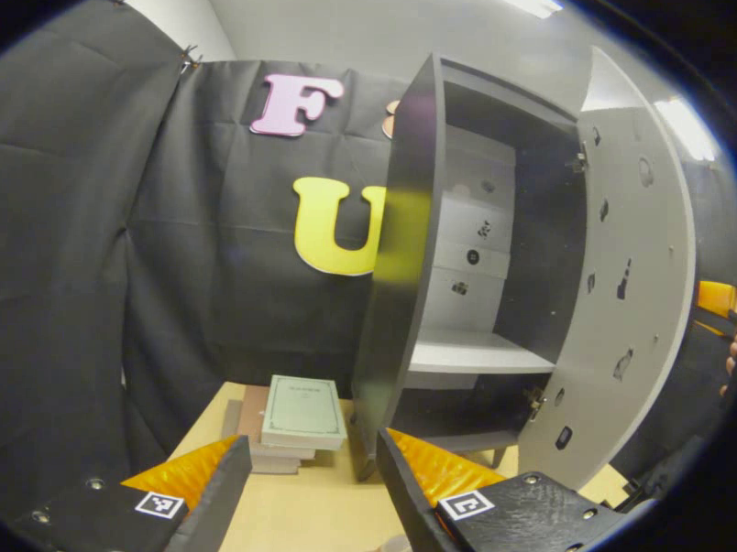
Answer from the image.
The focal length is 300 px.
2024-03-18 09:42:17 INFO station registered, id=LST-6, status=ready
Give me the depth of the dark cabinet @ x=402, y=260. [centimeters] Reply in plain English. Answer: The camera is separated from the dark cabinet @ x=402, y=260 by 53.9 centimeters.
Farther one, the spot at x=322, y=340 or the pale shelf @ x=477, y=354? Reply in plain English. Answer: Seen from the camera, of the spot at x=322, y=340 and the pale shelf @ x=477, y=354 the further one is the spot at x=322, y=340.
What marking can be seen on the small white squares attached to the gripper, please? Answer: Black-and-white square marker patterns
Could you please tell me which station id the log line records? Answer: The log line records the station id LST-6.
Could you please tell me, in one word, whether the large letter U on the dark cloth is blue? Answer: Yellow
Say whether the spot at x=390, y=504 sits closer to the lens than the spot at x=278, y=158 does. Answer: Yes
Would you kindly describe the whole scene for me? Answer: A two-jaw gripper with orange pads faces a table holding some stacked books and a grey cabinet with its door open. Behind them hangs a dark cloth decorated with large colourful letters, and part of a person's hand is visible at the right edge.
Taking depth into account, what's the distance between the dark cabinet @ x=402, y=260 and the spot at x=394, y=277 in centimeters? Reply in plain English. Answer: The dark cabinet @ x=402, y=260 and the spot at x=394, y=277 sit about 5.0 centimeters from each other.
